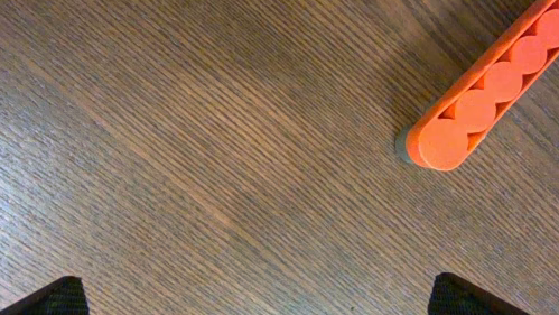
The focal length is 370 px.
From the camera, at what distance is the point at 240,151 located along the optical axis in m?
0.14

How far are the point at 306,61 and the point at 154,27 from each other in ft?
0.19

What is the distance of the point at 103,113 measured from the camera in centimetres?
13.5

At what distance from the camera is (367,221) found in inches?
5.92

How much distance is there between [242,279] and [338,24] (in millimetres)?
108

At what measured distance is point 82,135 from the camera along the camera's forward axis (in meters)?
0.13

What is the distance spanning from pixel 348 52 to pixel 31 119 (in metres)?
0.12

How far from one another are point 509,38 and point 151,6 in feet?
0.43

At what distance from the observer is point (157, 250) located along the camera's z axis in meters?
0.14

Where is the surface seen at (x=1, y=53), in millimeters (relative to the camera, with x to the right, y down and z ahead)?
(-103, -39, 129)

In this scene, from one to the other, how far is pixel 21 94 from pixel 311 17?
11.4 cm

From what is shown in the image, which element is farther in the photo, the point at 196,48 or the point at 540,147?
the point at 540,147

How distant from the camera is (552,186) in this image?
6.30 inches

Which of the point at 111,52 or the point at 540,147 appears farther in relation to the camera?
the point at 540,147

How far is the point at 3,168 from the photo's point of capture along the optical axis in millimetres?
131

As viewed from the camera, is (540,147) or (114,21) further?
(540,147)

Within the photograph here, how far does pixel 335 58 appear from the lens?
0.14m

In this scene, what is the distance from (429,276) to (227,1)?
0.14 metres

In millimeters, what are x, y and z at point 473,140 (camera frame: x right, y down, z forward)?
(68, -6, 131)

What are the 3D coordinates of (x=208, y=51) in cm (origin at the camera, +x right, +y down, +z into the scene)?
(-2.7, -4.1, 13.8)

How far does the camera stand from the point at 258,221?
0.14m
